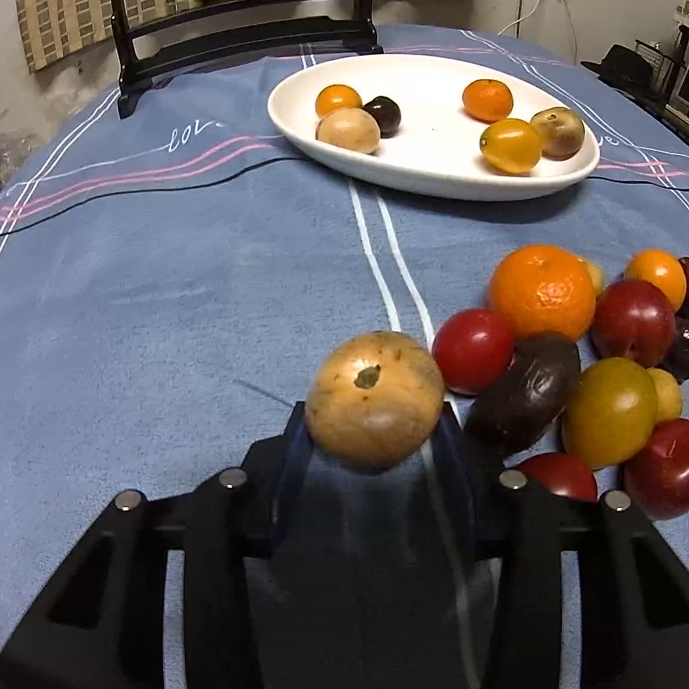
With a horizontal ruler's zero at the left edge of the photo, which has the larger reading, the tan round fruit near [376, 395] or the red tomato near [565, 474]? The red tomato.
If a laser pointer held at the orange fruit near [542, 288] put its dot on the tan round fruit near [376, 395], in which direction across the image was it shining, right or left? Left.
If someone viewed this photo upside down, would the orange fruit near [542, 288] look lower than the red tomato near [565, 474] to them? Yes.
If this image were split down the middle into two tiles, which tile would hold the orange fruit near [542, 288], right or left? Right.
